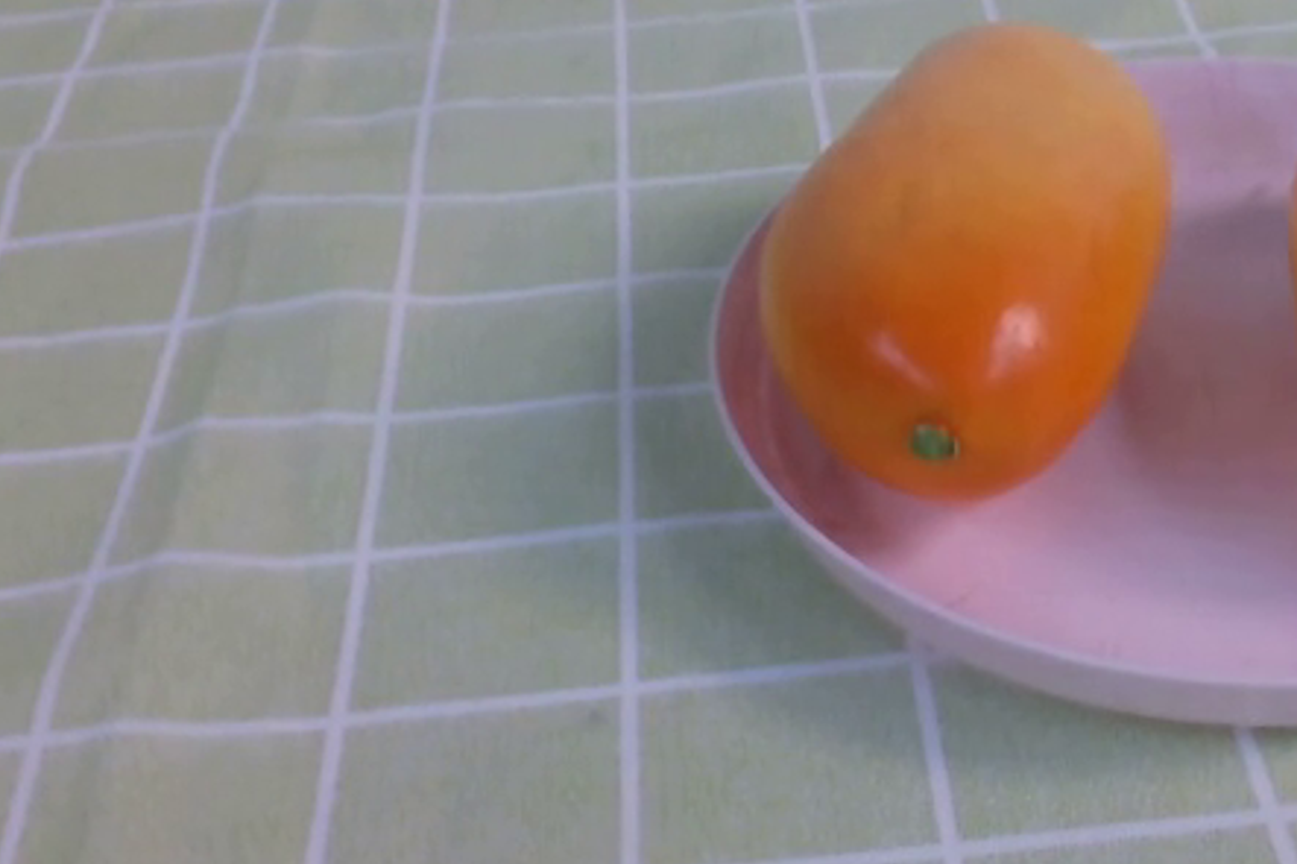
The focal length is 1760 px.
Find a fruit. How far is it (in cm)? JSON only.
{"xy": [958, 259], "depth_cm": 28.6}
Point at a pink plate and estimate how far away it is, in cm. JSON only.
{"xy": [1207, 569], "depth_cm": 30.2}
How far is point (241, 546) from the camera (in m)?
0.329
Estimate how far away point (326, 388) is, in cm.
36.3
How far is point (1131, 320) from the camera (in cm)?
29.5
